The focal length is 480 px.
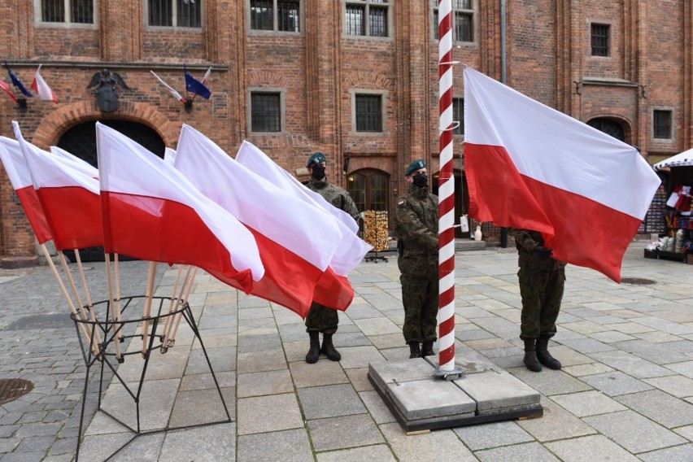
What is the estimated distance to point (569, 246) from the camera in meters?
4.32

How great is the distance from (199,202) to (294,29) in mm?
13532

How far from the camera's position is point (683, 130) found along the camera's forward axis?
18703 mm

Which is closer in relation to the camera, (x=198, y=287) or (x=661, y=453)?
(x=661, y=453)

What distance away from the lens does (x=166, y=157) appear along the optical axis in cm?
456

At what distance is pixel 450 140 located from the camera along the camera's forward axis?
13.4ft

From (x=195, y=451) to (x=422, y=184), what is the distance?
3.21 meters

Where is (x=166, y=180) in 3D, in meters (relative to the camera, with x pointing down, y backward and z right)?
(-0.35, -3.30, -1.23)

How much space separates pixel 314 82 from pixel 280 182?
11.4m

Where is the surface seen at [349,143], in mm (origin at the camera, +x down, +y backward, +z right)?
(-2807, -15531, 91)

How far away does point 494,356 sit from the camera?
5.25 meters

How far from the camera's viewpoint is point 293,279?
12.8 ft

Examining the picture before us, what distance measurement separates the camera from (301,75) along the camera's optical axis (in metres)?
15.2

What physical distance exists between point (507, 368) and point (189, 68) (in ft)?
41.1

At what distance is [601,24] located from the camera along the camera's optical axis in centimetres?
1795

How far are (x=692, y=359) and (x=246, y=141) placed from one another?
5.12m

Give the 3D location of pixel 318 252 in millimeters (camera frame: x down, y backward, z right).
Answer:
(175, -3924, -228)

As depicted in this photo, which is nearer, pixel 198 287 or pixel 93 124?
pixel 198 287

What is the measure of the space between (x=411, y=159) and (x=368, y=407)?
40.5ft

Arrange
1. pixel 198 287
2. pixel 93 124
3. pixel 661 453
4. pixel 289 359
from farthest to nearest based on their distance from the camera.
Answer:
1. pixel 93 124
2. pixel 198 287
3. pixel 289 359
4. pixel 661 453

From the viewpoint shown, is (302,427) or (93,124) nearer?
(302,427)

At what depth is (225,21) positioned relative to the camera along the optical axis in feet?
47.0

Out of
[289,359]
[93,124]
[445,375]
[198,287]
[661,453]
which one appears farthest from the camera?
[93,124]
